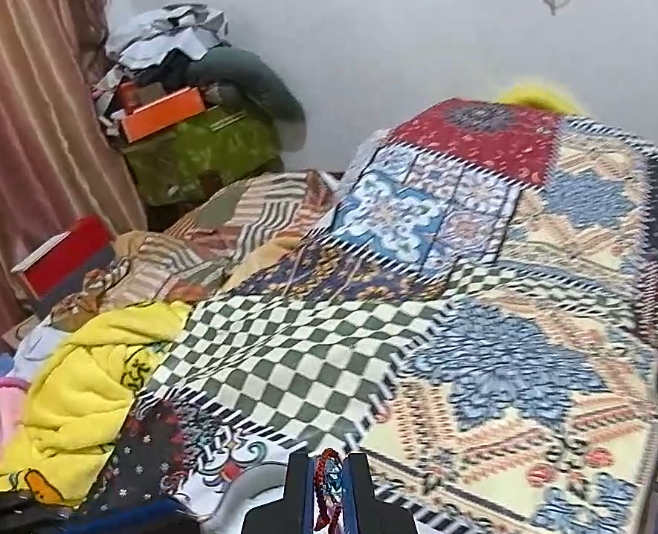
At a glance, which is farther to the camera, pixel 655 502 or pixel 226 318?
pixel 226 318

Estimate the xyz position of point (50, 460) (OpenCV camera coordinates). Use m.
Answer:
(-0.308, 0.198, 0.402)

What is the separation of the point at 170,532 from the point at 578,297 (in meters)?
0.395

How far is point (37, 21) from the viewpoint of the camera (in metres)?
1.407

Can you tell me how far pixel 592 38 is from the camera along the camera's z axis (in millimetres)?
1022

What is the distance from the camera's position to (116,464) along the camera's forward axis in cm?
35.0

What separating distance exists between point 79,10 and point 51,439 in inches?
79.14

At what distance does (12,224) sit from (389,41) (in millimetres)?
1523

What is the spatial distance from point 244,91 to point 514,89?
0.927 metres

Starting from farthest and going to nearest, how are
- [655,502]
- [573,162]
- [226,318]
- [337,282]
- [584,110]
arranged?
[584,110] → [573,162] → [337,282] → [226,318] → [655,502]

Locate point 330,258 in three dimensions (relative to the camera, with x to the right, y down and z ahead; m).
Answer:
(0.002, -0.011, 0.550)

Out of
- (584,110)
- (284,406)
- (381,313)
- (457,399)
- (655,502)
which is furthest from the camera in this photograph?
(584,110)

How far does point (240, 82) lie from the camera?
154.8 centimetres

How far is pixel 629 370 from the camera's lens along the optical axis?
279mm

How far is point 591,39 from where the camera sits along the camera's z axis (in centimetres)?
102.6

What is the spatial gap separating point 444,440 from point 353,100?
1520 mm

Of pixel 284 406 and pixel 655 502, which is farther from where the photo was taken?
pixel 284 406

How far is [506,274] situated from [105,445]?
18.43 inches

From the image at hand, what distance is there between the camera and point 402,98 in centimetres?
148.5

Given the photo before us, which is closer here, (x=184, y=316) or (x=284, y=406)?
(x=284, y=406)

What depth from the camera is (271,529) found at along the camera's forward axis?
0.081 metres

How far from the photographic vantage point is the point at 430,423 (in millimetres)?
254

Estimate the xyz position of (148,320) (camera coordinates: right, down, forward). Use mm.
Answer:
(-223, 60, 535)
